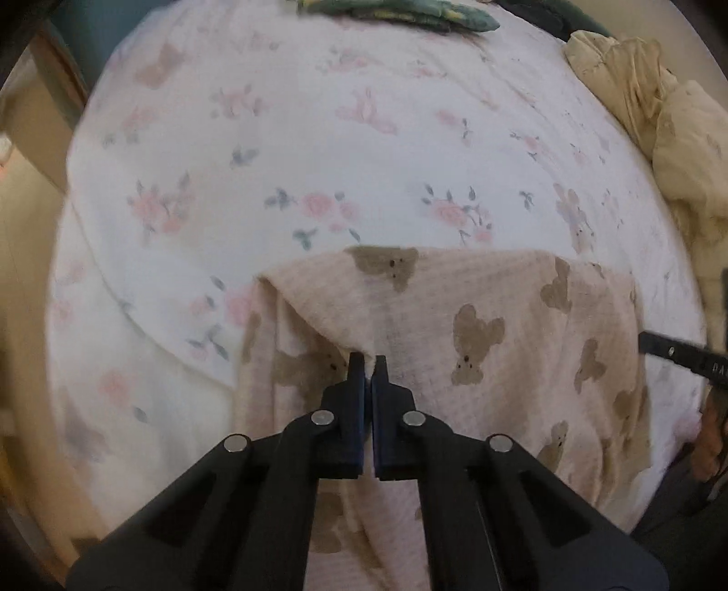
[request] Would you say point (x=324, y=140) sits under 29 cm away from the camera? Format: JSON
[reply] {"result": true}
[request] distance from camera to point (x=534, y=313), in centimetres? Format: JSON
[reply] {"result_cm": 14.9}
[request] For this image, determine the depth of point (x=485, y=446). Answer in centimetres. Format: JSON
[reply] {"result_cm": 6.5}
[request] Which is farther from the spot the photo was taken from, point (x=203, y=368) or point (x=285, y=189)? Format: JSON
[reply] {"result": "point (x=285, y=189)"}
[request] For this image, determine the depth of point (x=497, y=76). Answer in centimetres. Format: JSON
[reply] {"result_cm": 26.1}
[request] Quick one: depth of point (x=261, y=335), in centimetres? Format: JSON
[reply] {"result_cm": 12.2}
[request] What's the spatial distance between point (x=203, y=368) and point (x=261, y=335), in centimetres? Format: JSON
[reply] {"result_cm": 4.5}
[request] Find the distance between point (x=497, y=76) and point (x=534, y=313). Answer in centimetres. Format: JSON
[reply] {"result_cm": 33.2}
